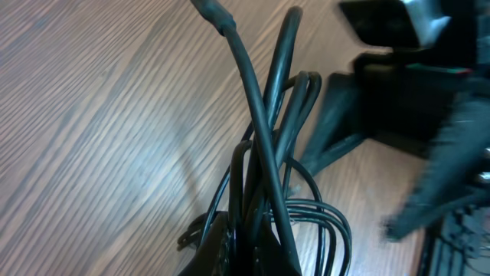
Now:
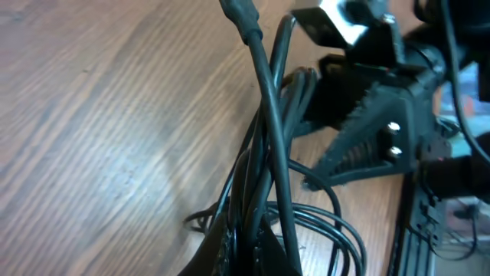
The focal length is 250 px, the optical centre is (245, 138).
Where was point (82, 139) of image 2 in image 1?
[100, 142]
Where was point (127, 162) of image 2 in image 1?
[144, 165]
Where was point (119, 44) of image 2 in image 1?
[136, 44]
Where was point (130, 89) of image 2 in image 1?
[147, 90]
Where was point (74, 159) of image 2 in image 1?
[93, 162]
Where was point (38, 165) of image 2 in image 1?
[60, 167]
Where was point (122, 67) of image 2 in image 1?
[139, 69]
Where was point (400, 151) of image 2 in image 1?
moved
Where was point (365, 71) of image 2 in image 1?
moved
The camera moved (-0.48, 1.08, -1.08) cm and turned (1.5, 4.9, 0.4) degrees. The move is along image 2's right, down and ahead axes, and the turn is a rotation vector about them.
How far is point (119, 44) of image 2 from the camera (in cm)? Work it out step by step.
Match in image 1: (136, 44)
Lens distortion: small
Corrected for the turn = (136, 44) rotated by (-1.5, -4.9, -0.4) degrees = (110, 48)
Shift in x = 110 - 119 = -9 px, too small to triangulate
Depth by eye: about 31.6 cm
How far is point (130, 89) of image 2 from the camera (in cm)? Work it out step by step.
Match in image 1: (147, 90)
Lens distortion: small
Corrected for the turn = (147, 90) rotated by (-1.5, -4.9, -0.4) degrees = (122, 96)
Shift in x = 122 - 130 = -8 px, too small to triangulate
Depth by eye: about 30.4 cm
